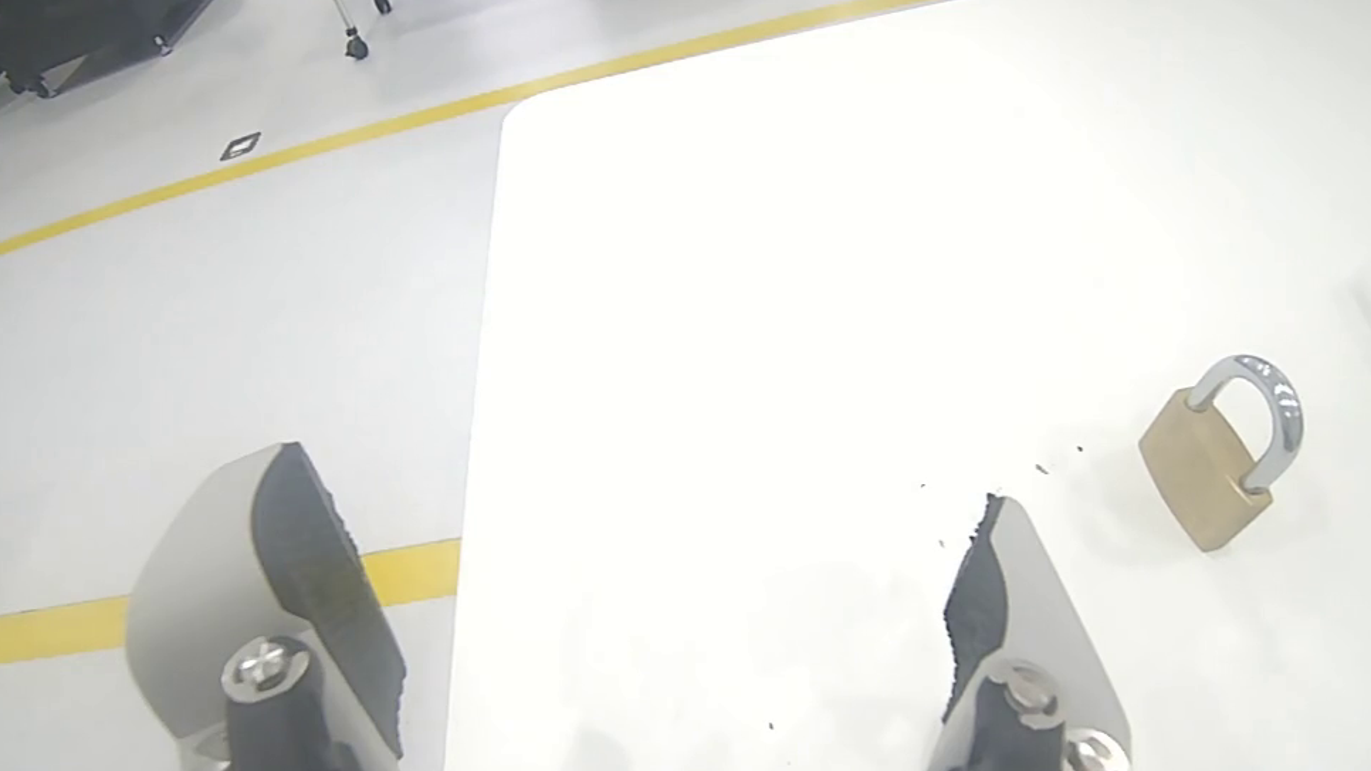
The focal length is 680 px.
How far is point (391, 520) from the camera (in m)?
1.20
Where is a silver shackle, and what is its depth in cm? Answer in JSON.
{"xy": [1259, 477], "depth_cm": 20.5}
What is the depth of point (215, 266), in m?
1.79
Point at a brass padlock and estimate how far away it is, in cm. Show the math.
Position in the image: (1202, 472)
Edge pixels: (1184, 389), (1271, 499)
Size in pixels = sqrt((1271 - 1184)^2 + (499 - 389)^2) = 140 px
Real size ≈ 4.5 cm
Depth = focal length * real size / size in pixels = 680 * 4.5 / 140 = 21.9 cm
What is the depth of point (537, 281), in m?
0.34
